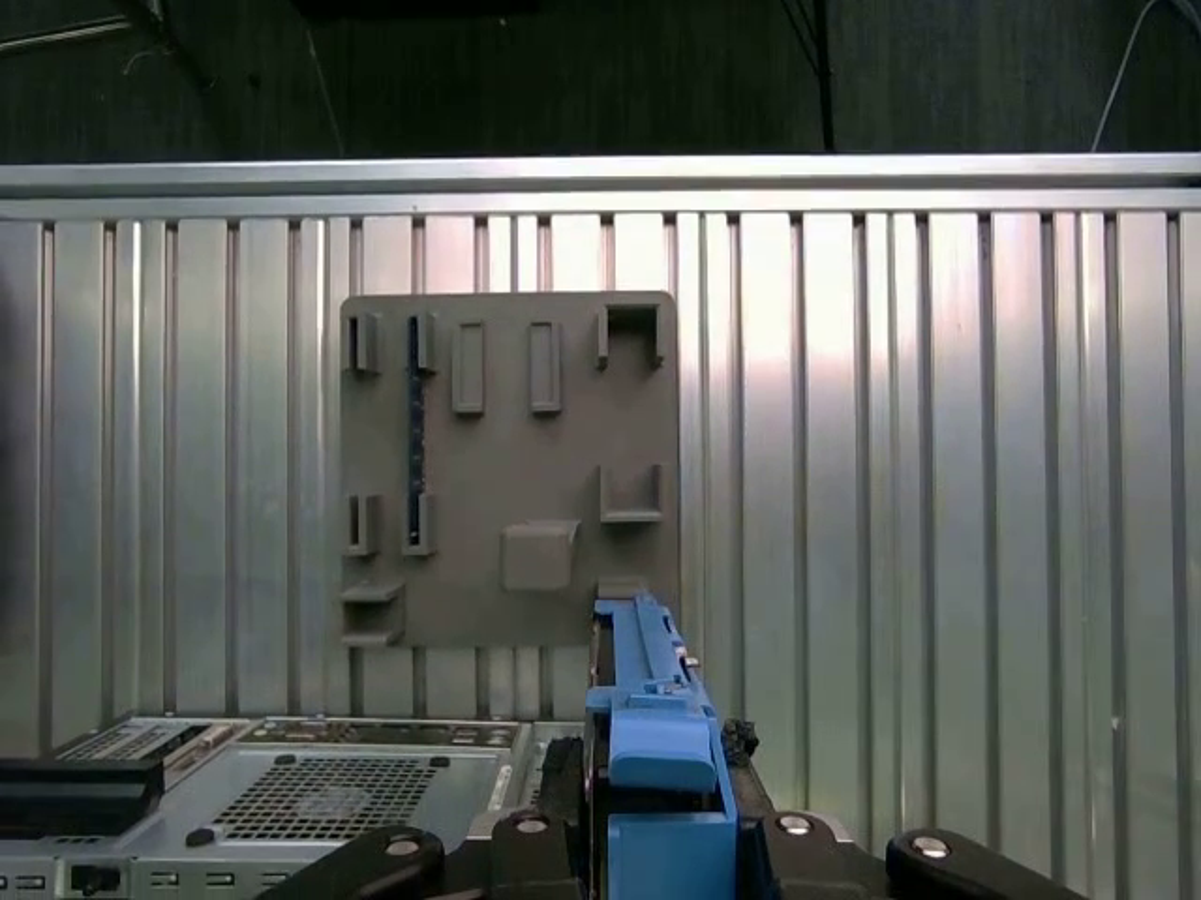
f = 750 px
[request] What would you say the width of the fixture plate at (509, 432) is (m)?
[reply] 0.206 m
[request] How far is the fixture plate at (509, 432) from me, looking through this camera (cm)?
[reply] 45.0 cm
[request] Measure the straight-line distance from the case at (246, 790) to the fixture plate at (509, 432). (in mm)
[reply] 231 mm
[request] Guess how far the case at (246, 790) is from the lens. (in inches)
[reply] 13.9 in
